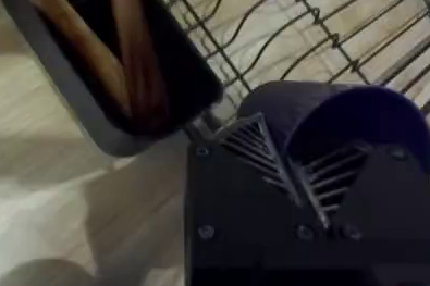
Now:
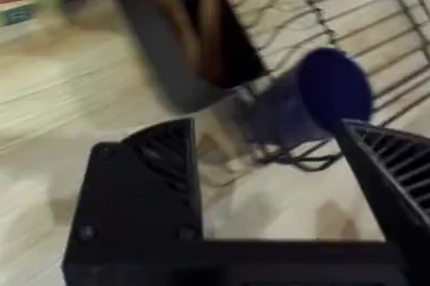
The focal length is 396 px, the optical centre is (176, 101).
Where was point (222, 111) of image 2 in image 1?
[185, 139]
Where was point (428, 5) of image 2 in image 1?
out of view
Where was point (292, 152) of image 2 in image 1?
hidden
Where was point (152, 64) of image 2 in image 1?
[69, 96]
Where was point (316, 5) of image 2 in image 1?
out of view
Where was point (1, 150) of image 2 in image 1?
out of view
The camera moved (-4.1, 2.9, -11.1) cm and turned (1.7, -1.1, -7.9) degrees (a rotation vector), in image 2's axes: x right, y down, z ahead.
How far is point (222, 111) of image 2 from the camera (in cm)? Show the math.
Same point in image 1: (185, 139)
Lens distortion: small
With the camera's turn undone = (185, 139) rotated by (-1.7, 1.1, 7.9) degrees = (186, 152)
Shift in y = 152 - 111 = 41 px
Pixels from centre = 152 - 101 = 51 px
Depth = (focal length * move down - pixels from centre * move ahead) / shift = (396 * 2.9 - 51 * (-11.1)) / 41 = (1148.4 - (-566.1)) / 41 = 1714.5 / 41 = 41.8 cm
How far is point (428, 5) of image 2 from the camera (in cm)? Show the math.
Same point in image 1: out of view, so can't triangulate
Depth by eye: about 58.8 cm
